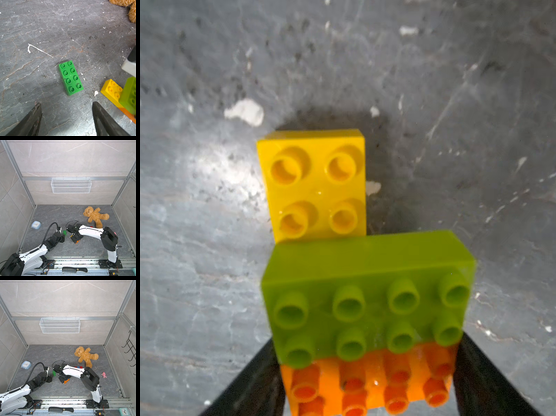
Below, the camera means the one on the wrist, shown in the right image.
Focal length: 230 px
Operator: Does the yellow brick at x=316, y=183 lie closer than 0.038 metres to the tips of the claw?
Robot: nope
